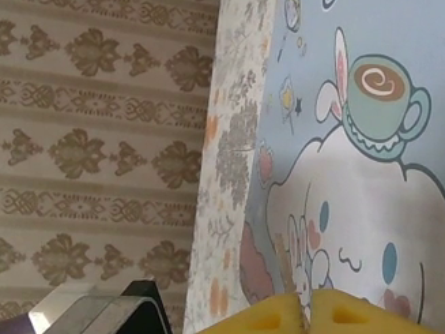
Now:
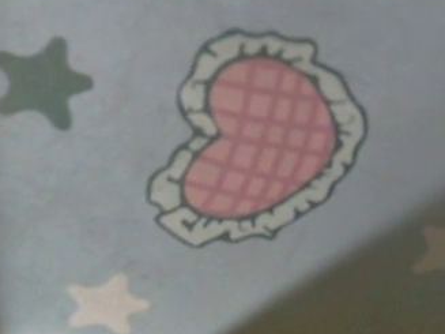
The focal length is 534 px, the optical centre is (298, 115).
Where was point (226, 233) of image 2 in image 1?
out of view
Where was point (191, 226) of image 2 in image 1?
out of view
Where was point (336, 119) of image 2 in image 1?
out of view
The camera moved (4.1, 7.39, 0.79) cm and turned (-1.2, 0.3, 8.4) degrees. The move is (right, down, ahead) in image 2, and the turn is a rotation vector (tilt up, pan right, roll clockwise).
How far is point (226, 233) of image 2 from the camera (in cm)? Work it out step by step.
Match in image 1: out of view, so can't triangulate
Depth: about 5.4 cm
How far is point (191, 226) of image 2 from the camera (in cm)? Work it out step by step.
Match in image 1: out of view, so can't triangulate
Depth: about 5.4 cm
